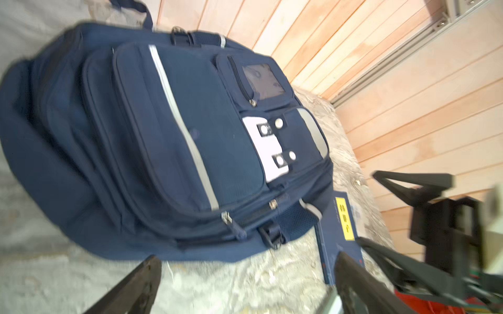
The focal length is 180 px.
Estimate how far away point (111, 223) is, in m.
0.153
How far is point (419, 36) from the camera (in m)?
0.563
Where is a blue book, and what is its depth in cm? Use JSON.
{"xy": [336, 228], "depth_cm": 39.9}
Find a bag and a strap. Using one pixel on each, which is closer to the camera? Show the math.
Bag: at (165, 145), depth ≈ 20.0 cm
Strap: at (142, 10), depth ≈ 33.5 cm
Comparison: 20.0 < 33.5
Closer: bag
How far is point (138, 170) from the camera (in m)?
0.177
